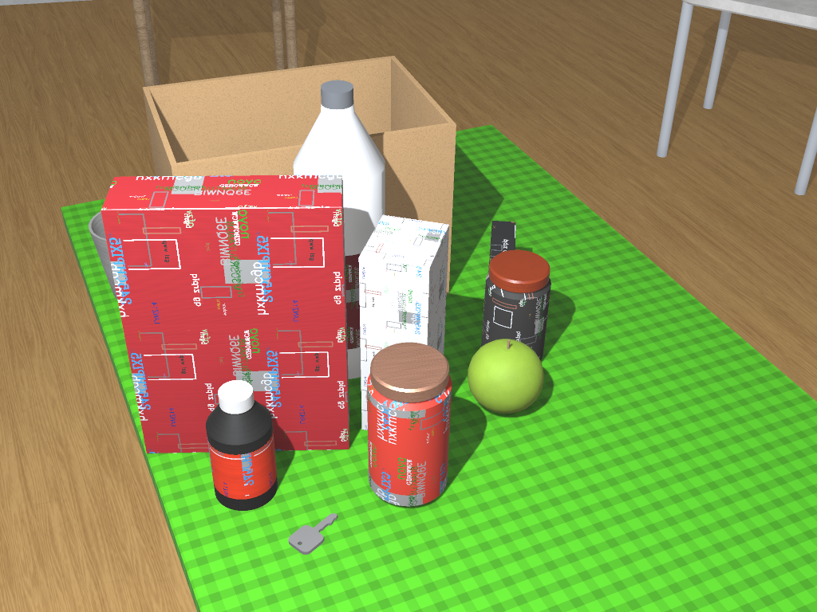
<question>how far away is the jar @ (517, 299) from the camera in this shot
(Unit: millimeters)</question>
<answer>about 1028 millimeters</answer>
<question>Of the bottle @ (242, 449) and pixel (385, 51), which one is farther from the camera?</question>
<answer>pixel (385, 51)</answer>
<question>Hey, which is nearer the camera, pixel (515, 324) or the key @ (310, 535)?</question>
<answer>the key @ (310, 535)</answer>
